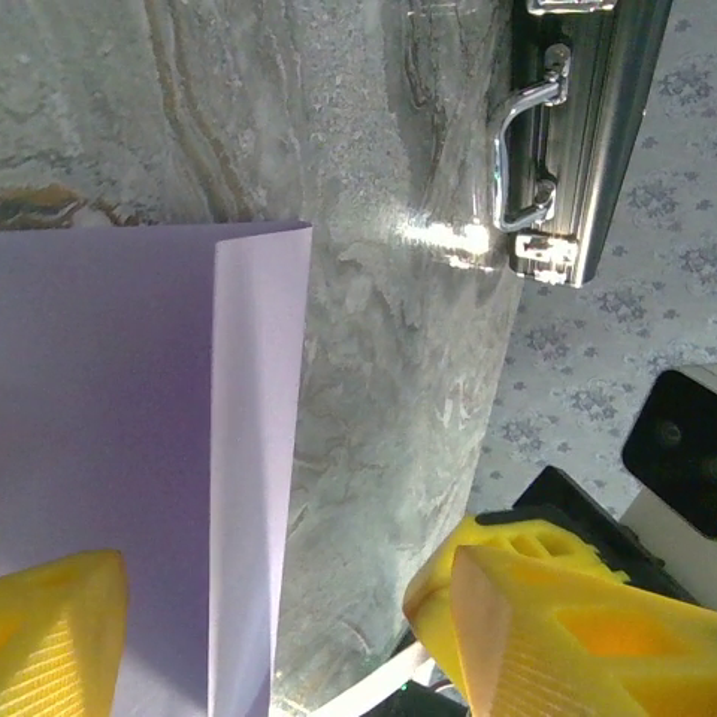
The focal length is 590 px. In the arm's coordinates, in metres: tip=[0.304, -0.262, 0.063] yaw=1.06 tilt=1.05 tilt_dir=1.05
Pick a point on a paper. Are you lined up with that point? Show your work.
Paper: pixel (145, 344)
Going straight down, the gripper lands at: (228, 554)
Gap right in the picture ~ -0.002 m
Gap up in the picture ~ 0.037 m
Picture right, in the arm's axes = (cos(yaw), sin(yaw)) = (cos(1.06), sin(1.06)) = (0.489, 0.872)
Picture up, in the arm's axes = (-sin(yaw), cos(yaw)) = (-0.872, 0.489)
Move = gap right * picture right + gap up * picture up = -0.002 * (0.489, 0.872) + 0.037 * (-0.872, 0.489) = (-0.033, 0.016) m
Goal = tip + move = (0.304, -0.262) + (-0.033, 0.016) = (0.271, -0.246) m
Distance to move = sqrt((-0.033)**2 + 0.016**2) = 0.037 m
Lined up (within 0.02 m)? 0.037 >= 0.02, so no
